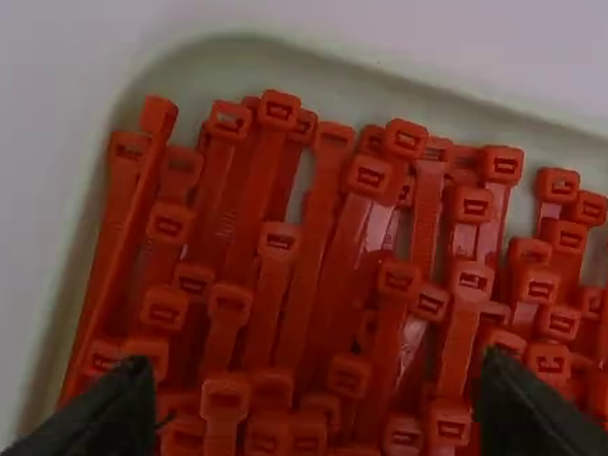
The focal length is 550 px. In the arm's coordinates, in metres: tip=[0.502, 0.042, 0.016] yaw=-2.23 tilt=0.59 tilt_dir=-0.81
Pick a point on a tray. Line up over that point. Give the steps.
Tray: pixel (260, 60)
Going straight down, the gripper lands at: (304, 351)
Offset right in the picture ≈ -0.011 m
Offset up in the picture ≈ 0.066 m
Picture right, in the arm's axes = (cos(yaw), sin(yaw)) = (cos(-2.23), sin(-2.23)) = (-0.612, -0.790)
Picture up, in the arm's axes = (-sin(yaw), cos(yaw)) = (0.790, -0.612)
Move = offset right * picture right + offset up * picture up = -0.011 * (-0.612, -0.790) + 0.066 * (0.790, -0.612) = (0.059, -0.032) m
Goal = tip + move = (0.502, 0.042) + (0.059, -0.032) = (0.561, 0.010) m
Distance to move = sqrt(0.059^2 + (-0.032)^2) = 0.067 m
Lined up to begin with (within 0.02 m)? 0.067 >= 0.02, so no
